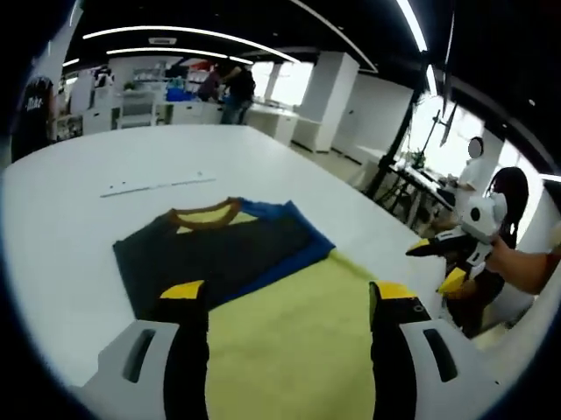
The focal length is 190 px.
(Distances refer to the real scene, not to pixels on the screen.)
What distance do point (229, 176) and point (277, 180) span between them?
13.0 centimetres

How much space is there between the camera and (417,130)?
10.546 ft

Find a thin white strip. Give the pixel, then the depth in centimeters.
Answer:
(158, 185), 32.5 centimeters

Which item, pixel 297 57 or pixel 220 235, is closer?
pixel 220 235

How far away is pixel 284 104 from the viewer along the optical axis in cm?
438.2

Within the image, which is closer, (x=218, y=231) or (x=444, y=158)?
(x=218, y=231)

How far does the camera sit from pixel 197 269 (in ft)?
0.693

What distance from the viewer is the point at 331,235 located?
0.365 metres

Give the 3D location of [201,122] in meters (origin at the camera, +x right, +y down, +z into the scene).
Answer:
(-1.047, -1.028, 1.908)

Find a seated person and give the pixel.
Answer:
(508, 194)

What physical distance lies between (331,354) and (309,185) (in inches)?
17.48

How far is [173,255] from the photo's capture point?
0.211 m

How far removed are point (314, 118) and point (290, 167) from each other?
3.687 m

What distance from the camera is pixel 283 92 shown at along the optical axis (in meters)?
4.583

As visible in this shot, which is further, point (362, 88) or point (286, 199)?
point (362, 88)

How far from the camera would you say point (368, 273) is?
0.289m

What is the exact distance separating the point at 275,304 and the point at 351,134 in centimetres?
484.5

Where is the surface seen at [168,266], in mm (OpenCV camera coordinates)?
(-153, 75, 196)

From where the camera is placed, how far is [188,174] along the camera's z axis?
0.395 metres

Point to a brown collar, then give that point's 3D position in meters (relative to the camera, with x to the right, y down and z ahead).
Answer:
[206, 211], at (-0.144, 0.006, 0.308)
